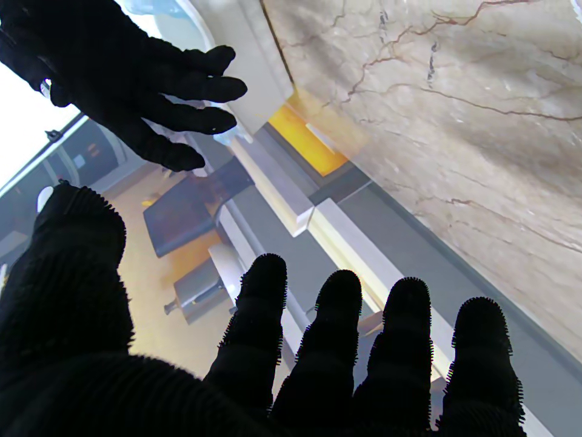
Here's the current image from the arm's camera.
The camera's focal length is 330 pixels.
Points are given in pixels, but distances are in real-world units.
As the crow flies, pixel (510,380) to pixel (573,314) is 0.294 metres.
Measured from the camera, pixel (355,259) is 0.527 metres away.
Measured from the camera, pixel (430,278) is 0.468 metres away.
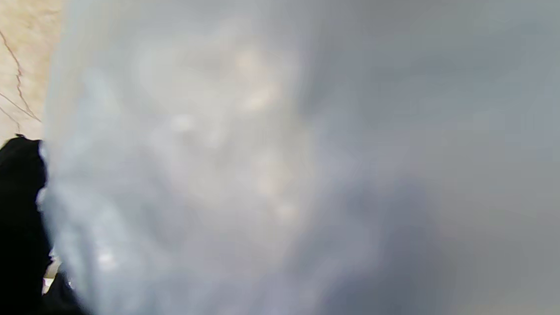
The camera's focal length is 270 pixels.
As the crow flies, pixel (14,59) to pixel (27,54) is 0.009 metres.
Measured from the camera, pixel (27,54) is 0.119 metres away.
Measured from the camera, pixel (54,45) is 0.111 metres away.
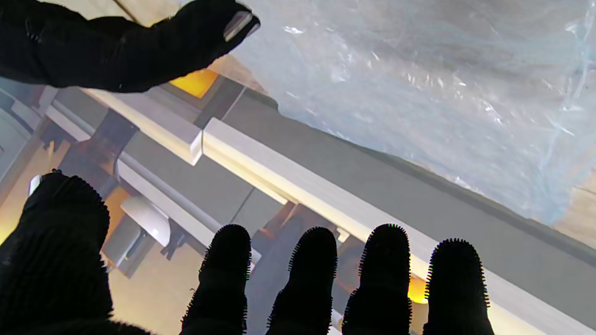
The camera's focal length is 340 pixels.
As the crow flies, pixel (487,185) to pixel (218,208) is 0.399 metres.
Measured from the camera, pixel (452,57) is 0.214 metres away.
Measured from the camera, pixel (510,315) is 0.399 metres away.
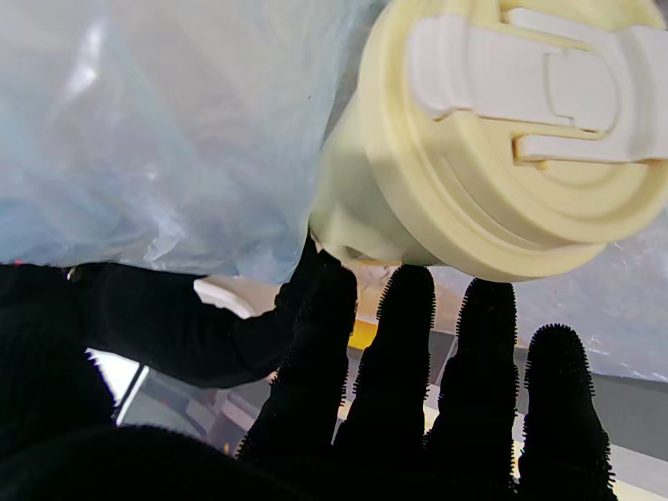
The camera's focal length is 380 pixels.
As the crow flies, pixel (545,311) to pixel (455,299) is 0.102 metres.
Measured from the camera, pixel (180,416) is 0.926 metres away.
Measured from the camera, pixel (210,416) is 0.853 metres away.
